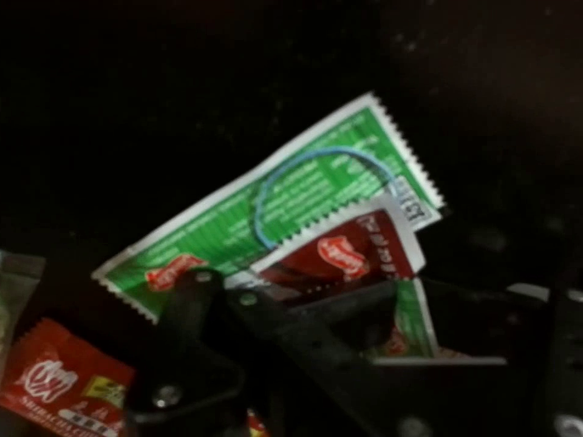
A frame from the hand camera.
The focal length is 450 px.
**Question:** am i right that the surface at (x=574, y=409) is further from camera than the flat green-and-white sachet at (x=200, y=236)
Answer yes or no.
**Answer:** no

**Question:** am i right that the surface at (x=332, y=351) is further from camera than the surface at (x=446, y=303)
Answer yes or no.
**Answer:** no

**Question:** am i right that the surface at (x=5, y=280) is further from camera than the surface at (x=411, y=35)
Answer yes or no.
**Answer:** yes

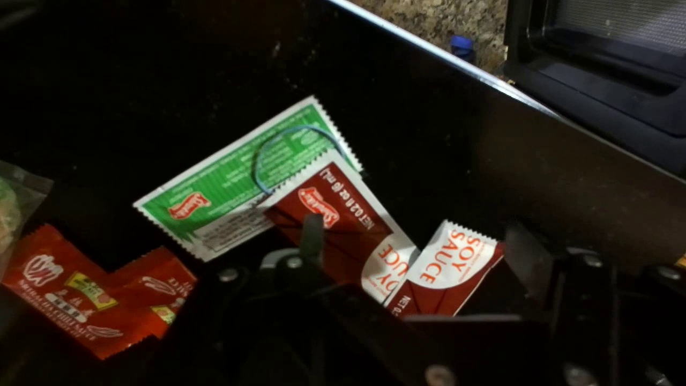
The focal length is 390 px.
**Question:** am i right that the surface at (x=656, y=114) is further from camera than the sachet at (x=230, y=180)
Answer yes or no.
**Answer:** yes

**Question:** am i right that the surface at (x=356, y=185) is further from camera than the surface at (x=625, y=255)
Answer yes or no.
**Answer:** no

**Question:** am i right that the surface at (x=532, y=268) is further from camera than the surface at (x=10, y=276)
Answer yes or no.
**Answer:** no

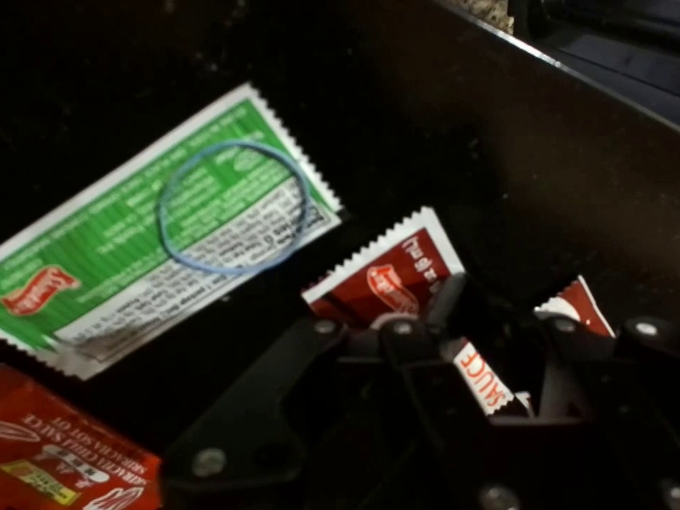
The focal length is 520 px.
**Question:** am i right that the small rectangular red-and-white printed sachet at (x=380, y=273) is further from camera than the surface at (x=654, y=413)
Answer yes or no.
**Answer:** yes

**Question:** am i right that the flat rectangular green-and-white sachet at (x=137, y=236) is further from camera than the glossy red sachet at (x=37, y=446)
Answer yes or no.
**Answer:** no

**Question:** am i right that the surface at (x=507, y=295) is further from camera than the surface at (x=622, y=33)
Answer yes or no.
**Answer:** no

